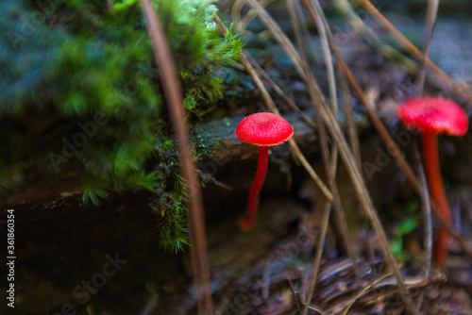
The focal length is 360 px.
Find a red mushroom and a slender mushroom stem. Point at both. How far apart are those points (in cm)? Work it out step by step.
Red mushroom: pixel (432, 125), depth ≈ 7.2 cm
Slender mushroom stem: pixel (437, 193), depth ≈ 8.2 cm
Difference across the image ≈ 1.6 cm
Depth difference = 8.2 − 7.2 = 1.0 cm
Total distance = √(difference across the image² + depth difference²) = √(1.6² + 1.0²) = 1.9 cm
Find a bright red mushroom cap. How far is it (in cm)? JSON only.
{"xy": [434, 116], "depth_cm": 7.2}
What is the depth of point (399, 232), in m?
0.081
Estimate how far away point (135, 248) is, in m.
0.066
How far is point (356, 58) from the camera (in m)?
0.089
